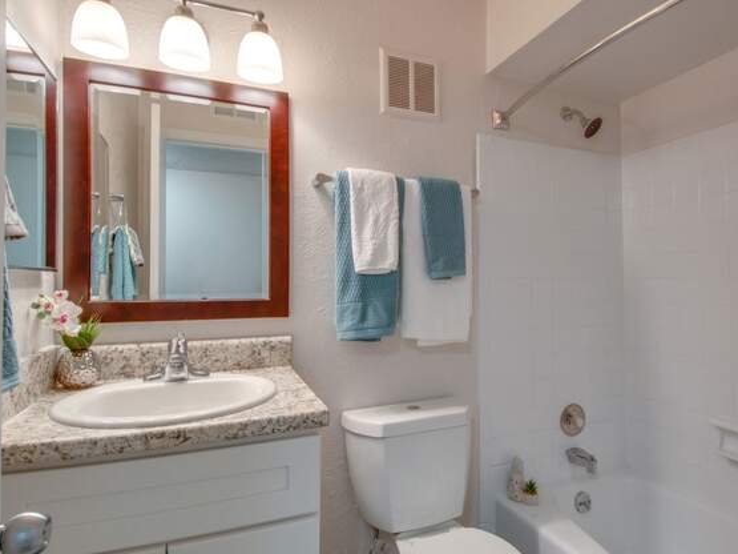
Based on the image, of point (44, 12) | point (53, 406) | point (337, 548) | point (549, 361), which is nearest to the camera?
point (53, 406)

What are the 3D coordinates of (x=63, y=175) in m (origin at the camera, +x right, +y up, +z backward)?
(-0.88, 0.29, -1.25)

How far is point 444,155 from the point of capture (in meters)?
1.66

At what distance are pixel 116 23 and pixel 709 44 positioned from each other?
2000 millimetres

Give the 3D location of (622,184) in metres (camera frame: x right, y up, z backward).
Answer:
(1.24, 0.45, -1.99)

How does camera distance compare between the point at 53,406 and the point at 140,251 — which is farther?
the point at 140,251

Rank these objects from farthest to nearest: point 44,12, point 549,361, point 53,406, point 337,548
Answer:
point 549,361 > point 337,548 > point 44,12 > point 53,406

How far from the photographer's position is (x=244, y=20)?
1407 millimetres

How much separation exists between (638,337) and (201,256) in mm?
1906

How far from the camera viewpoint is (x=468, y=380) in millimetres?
1668

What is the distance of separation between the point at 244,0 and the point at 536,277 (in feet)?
4.95

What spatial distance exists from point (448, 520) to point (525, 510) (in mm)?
350

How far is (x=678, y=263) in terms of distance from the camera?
174 cm

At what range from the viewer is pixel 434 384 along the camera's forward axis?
1.62 meters

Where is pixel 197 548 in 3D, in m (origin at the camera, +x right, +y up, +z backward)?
(-0.35, -0.56, -0.89)

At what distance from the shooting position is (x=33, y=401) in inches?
41.7

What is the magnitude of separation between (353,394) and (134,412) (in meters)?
0.68

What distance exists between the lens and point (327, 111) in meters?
1.50

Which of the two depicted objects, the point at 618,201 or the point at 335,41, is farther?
the point at 618,201

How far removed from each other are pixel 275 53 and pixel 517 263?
3.94 ft

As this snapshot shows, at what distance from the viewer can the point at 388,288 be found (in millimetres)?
1417

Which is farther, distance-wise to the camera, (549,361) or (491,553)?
(549,361)

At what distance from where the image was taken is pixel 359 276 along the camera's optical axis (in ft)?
4.56
